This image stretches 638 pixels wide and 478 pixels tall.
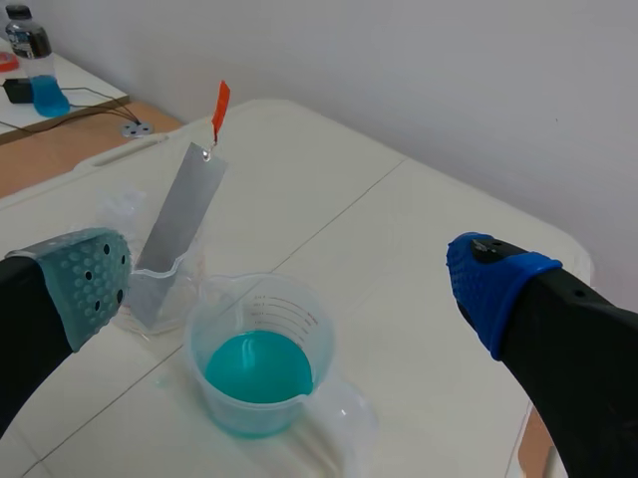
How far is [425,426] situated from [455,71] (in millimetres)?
478

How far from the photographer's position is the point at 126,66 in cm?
98.7

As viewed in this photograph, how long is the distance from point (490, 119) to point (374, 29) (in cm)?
22.4

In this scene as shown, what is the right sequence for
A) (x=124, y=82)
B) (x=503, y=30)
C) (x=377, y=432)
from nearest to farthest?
(x=377, y=432)
(x=503, y=30)
(x=124, y=82)

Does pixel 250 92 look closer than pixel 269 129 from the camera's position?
No

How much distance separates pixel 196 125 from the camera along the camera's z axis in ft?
1.864

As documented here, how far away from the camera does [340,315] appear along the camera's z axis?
1.207 ft

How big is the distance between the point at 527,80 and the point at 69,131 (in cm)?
93.6

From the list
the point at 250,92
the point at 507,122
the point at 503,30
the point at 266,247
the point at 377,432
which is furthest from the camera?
the point at 250,92

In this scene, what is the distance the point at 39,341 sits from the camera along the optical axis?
0.083 m

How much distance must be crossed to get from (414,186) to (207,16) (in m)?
0.552

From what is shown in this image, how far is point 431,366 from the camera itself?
1.117 ft

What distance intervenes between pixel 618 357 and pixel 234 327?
26.5 cm

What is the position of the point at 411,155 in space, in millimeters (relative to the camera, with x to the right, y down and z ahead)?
(148, -139, 670)

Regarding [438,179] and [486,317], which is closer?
[486,317]

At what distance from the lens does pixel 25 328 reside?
80 mm

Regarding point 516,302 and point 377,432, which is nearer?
point 516,302

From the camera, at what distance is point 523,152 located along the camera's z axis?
22.18 inches

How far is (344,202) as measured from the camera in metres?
0.490

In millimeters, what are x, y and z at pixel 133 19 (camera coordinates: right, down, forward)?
(-437, -497, 878)

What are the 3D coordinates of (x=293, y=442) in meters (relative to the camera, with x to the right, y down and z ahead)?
(-0.022, 0.148, 0.279)

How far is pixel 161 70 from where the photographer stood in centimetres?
91.6

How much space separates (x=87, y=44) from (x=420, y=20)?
0.932 m
